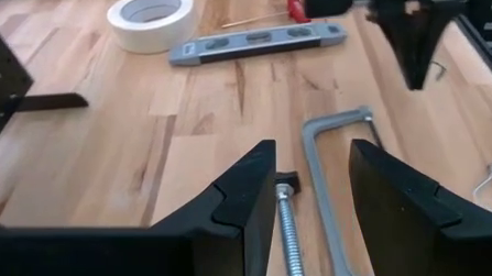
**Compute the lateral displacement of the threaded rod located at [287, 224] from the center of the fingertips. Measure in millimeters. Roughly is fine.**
left by 8

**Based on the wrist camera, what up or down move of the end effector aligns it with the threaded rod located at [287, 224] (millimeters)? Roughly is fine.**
down by 126

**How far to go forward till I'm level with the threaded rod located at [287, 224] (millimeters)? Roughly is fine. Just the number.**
122

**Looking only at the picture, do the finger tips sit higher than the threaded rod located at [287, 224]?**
yes

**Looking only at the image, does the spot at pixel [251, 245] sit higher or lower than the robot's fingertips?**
lower

